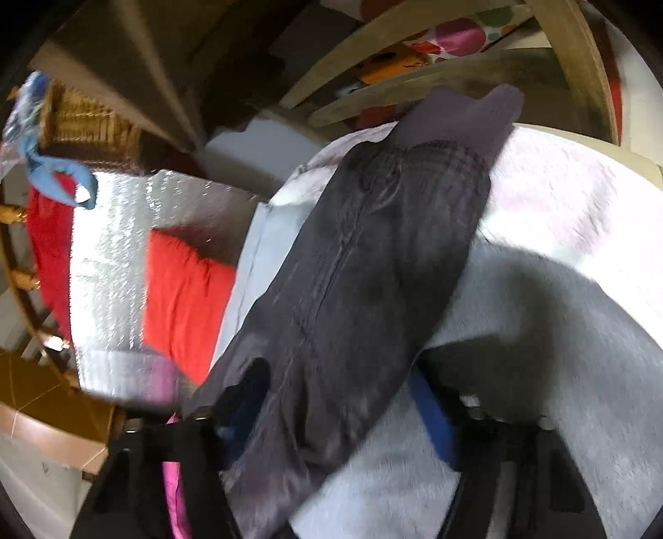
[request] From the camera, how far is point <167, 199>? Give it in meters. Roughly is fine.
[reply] Roughly 0.61m
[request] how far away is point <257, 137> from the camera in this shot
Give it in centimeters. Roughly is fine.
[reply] Roughly 69cm
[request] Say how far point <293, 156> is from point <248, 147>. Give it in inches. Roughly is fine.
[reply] Roughly 6in
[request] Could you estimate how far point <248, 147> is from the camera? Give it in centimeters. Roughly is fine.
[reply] Roughly 69cm
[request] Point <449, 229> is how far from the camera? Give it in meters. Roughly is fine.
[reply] Roughly 0.11m
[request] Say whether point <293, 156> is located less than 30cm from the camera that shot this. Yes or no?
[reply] No
